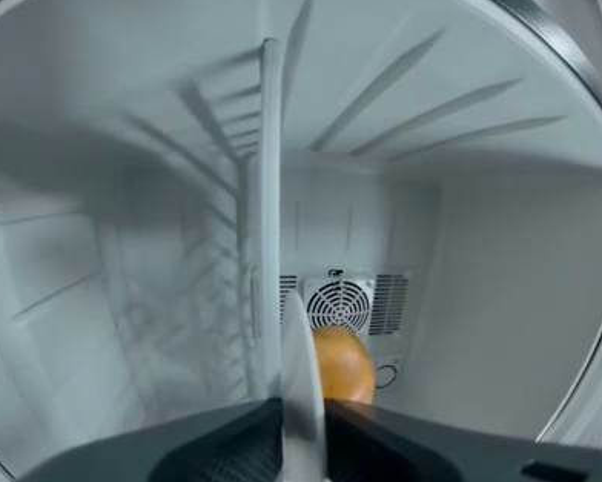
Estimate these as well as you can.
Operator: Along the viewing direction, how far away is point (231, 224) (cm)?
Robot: 24.4cm
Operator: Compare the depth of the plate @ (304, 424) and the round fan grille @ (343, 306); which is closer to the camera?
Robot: the plate
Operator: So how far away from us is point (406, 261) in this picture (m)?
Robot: 0.280m
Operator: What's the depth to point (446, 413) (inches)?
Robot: 8.4in
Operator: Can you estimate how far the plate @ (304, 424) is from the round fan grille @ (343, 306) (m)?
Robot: 0.192m
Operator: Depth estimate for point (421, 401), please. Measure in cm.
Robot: 25.9cm
